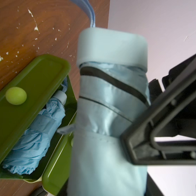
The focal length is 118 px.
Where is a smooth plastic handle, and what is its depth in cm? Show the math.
Location: (112, 45)
Endpoints: (77, 45), (147, 52)
Size in the image = √((147 − 77)² + (52 − 45)²) = 70 px
True size ≈ 4.3 cm
Depth = focal length × true size ÷ size in the image = 118 × 4.3 ÷ 70 = 7.2 cm
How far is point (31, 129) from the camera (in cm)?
23.8
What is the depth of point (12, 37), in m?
0.185
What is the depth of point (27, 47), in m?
0.216
